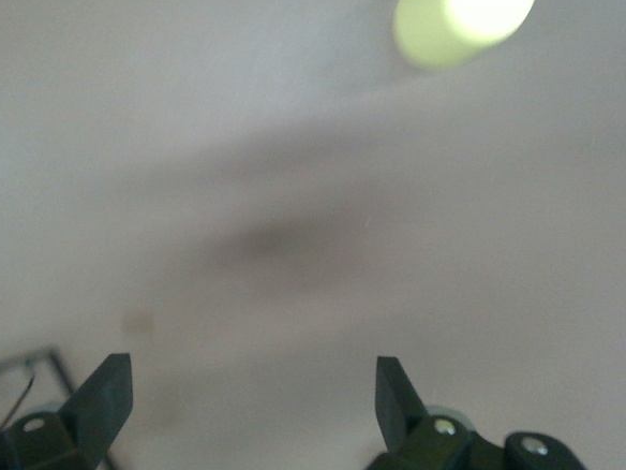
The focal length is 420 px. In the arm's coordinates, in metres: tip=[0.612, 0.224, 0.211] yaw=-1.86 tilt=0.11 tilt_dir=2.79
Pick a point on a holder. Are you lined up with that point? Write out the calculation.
Holder: at (4, 379)
Where the gripper would land: (272, 228)
Error right in the picture ≈ -0.269 m
Error up in the picture ≈ -0.153 m
Picture right, in the arm's axes = (cos(yaw), sin(yaw)) = (cos(-1.86), sin(-1.86)) = (-0.285, -0.958)
Picture up, in the arm's axes = (-sin(yaw), cos(yaw)) = (0.958, -0.285)
Move = error right · picture right + error up · picture up = -0.269 · (-0.285, -0.958) + (-0.153) · (0.958, -0.285) = (-0.070, 0.301) m
Goal = tip + move = (0.612, 0.224) + (-0.070, 0.301) = (0.542, 0.525) m
Length of the move = √((-0.070)² + 0.301²) = 0.309 m
Lined up (within 0.02 m)? 0.309 ≥ 0.02, so no
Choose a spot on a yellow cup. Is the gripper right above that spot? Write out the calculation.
Yellow cup: at (465, 10)
Where the gripper would land: (272, 228)
Error right in the picture ≈ 0.124 m
Error up in the picture ≈ 0.160 m
Picture right, in the arm's axes = (cos(yaw), sin(yaw)) = (cos(-1.86), sin(-1.86)) = (-0.285, -0.958)
Picture up, in the arm's axes = (-sin(yaw), cos(yaw)) = (0.958, -0.285)
Move = error right · picture right + error up · picture up = 0.124 · (-0.285, -0.958) + 0.160 · (0.958, -0.285) = (0.118, -0.164) m
Goal = tip + move = (0.612, 0.224) + (0.118, -0.164) = (0.730, 0.060) m
Length of the move = √(0.118² + (-0.164)²) = 0.202 m
Lined up (within 0.02 m)? 0.202 ≥ 0.02, so no
